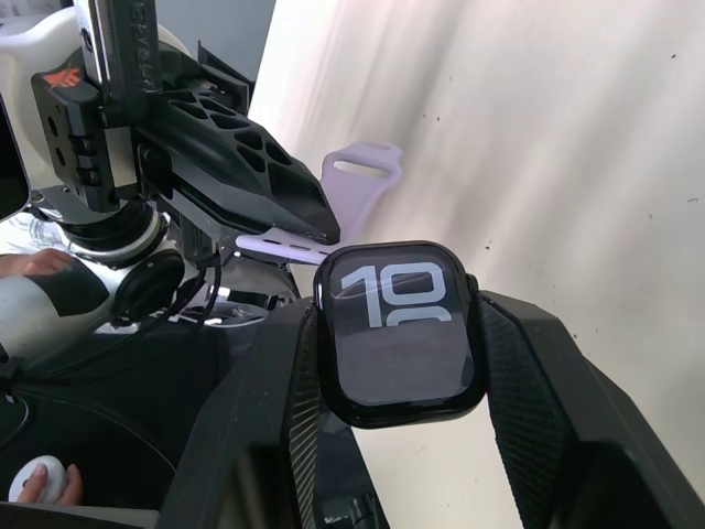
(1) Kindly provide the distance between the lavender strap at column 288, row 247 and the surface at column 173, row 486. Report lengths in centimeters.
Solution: approx. 6.6 cm
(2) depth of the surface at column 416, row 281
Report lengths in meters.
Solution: approx. 0.098 m
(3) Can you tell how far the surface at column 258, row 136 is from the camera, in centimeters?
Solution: approx. 11.6 cm
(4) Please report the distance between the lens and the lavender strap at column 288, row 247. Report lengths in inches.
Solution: approx. 4.4 in
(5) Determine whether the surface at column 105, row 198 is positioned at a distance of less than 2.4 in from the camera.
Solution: no
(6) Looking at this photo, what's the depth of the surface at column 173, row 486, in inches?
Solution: approx. 2.2 in
